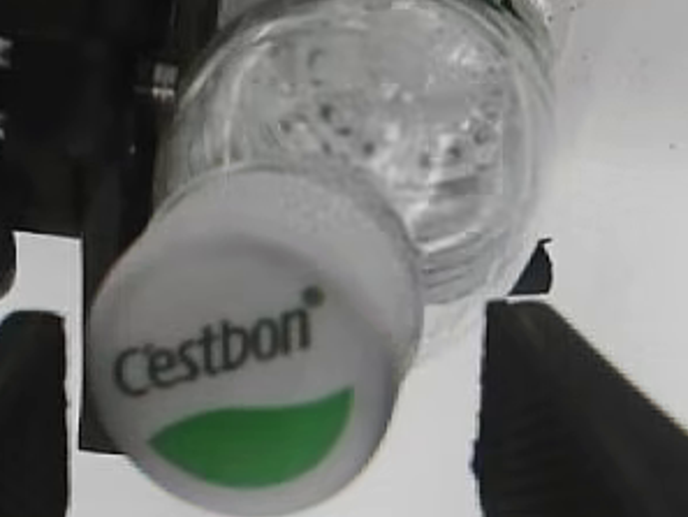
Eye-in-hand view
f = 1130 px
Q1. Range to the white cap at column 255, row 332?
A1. As far as I can tell, the white cap at column 255, row 332 is 10.9 centimeters from the camera.

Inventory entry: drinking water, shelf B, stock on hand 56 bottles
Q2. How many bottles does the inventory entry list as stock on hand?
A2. The entry lists 56 bottles on hand.

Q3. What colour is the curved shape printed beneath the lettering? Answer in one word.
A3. Green

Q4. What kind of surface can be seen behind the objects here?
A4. The background is a plain white surface.

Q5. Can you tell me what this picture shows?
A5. It's a close-up of a clear plastic bottle with a C'estbon cap facing the camera, with dark gripper fingers at the sides.

